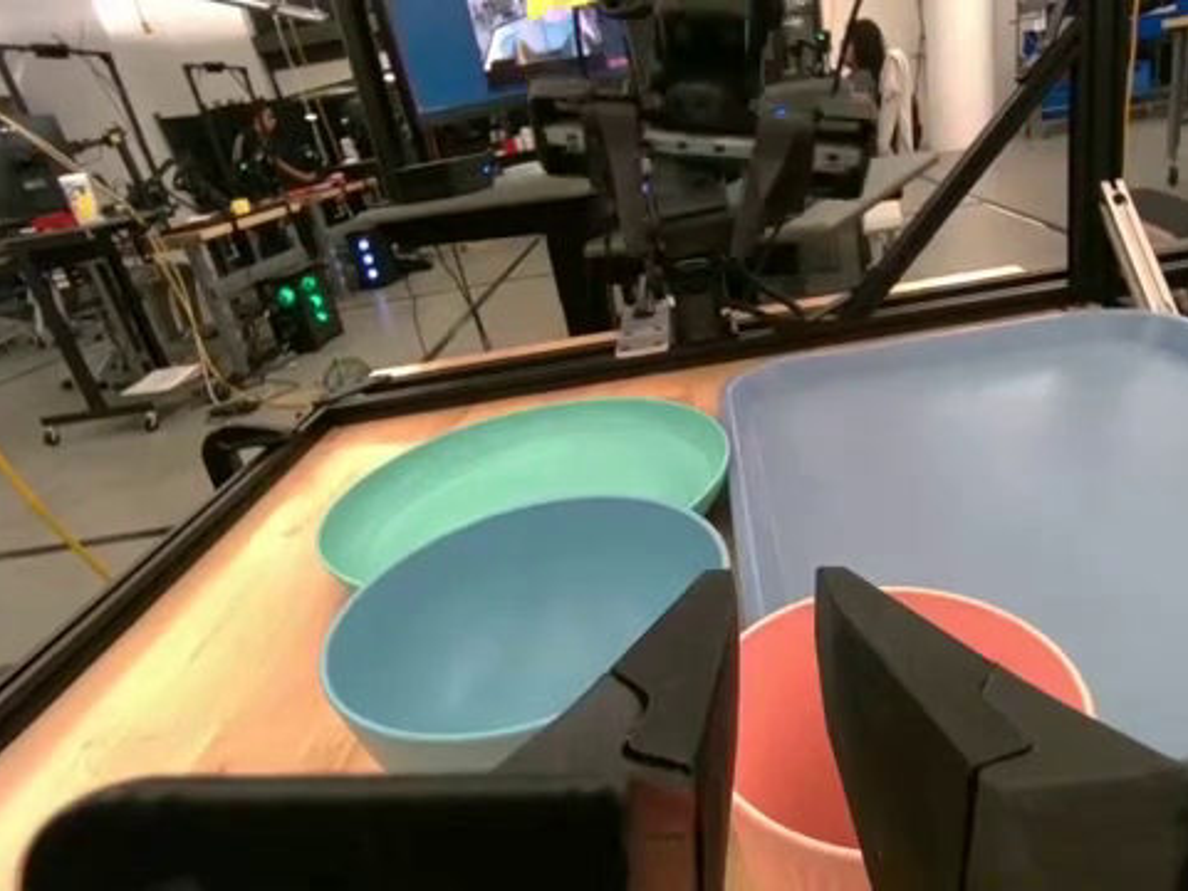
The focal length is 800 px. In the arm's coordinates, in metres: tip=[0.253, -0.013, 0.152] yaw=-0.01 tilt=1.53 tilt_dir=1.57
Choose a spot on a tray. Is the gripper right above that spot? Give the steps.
Tray: at (1090, 469)
Spot straight below the gripper: below the image
Gap right in the image ~ 0.194 m
Gap up in the image ~ 0.325 m
Image right, in the arm's axes = (cos(yaw), sin(yaw)) = (cos(-0.01), sin(-0.01)) = (1.000, -0.010)
Image up, in the arm's axes = (-sin(yaw), cos(yaw)) = (0.010, 1.000)
Move = gap right * image right + gap up * image up = 0.194 * (1.000, -0.010) + 0.325 * (0.010, 1.000) = (0.197, 0.323) m
Goal = tip + move = (0.253, -0.013) + (0.197, 0.323) = (0.450, 0.310) m
Length of the move = sqrt(0.197**2 + 0.323**2) = 0.378 m
Lined up (within 0.02 m)? 0.378 >= 0.02, so no
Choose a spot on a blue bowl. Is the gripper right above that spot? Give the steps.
Blue bowl: at (478, 634)
Spot straight below the gripper: below the image
Gap right in the image ~ -0.134 m
Gap up in the image ~ 0.218 m
Image right, in the arm's axes = (cos(yaw), sin(yaw)) = (cos(-0.01), sin(-0.01)) = (1.000, -0.010)
Image up, in the arm's axes = (-sin(yaw), cos(yaw)) = (0.010, 1.000)
Move = gap right * image right + gap up * image up = -0.134 * (1.000, -0.010) + 0.218 * (0.010, 1.000) = (-0.132, 0.219) m
Goal = tip + move = (0.253, -0.013) + (-0.132, 0.219) = (0.121, 0.206) m
Length of the move = sqrt((-0.132)**2 + 0.219**2) = 0.256 m
Lined up (within 0.02 m)? 0.256 >= 0.02, so no
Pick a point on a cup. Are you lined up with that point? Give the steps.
Cup: at (780, 763)
Spot straight below the gripper: below the image
Gap right in the image ~ -0.002 m
Gap up in the image ~ 0.074 m
Image right, in the arm's axes = (cos(yaw), sin(yaw)) = (cos(-0.01), sin(-0.01)) = (1.000, -0.010)
Image up, in the arm's axes = (-sin(yaw), cos(yaw)) = (0.010, 1.000)
Move = gap right * image right + gap up * image up = -0.002 * (1.000, -0.010) + 0.074 * (0.010, 1.000) = (-0.001, 0.074) m
Goal = tip + move = (0.253, -0.013) + (-0.001, 0.074) = (0.252, 0.061) m
Length of the move = sqrt((-0.001)**2 + 0.074**2) = 0.074 m
Lined up (within 0.02 m)? 0.074 >= 0.02, so no
